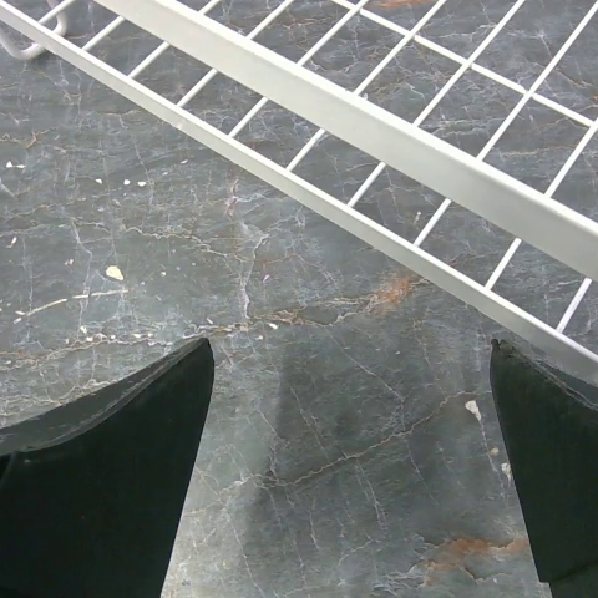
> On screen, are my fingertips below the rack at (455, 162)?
Yes.
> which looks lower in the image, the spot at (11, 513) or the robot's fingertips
The spot at (11, 513).
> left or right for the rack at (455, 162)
Right.
